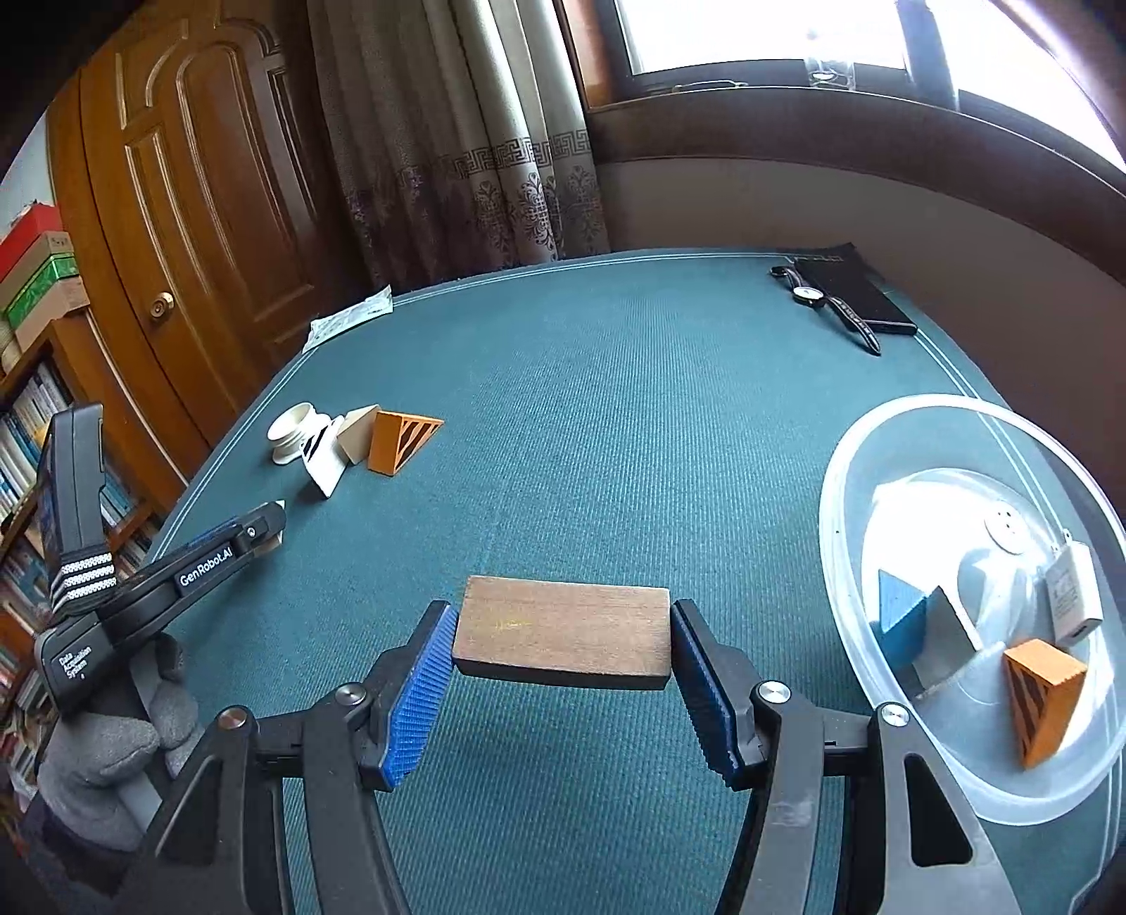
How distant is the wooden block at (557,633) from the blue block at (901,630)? 115 millimeters.
